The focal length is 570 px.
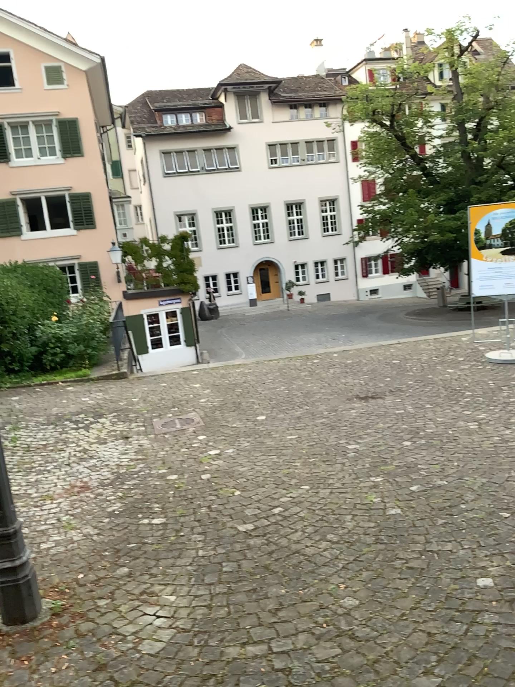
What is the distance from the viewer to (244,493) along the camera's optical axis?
14.2 ft

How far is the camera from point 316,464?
480 centimetres

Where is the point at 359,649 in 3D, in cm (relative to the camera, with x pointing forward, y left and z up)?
(242, -43, -130)

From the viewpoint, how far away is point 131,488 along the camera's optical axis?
4.72 meters

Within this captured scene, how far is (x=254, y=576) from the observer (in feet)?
10.2

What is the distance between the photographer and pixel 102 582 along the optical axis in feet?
10.5

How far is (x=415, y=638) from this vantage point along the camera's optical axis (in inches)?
95.9

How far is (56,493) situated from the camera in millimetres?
4785

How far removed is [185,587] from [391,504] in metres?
1.51

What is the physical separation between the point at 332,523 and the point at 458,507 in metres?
0.81

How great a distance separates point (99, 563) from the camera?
11.3 feet

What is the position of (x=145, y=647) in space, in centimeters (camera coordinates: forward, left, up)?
(257, 51, -137)

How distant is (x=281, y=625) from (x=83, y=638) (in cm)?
93

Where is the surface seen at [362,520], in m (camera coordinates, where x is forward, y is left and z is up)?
(3.64, -0.66, -1.14)

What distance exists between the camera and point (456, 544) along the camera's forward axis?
3.17 meters
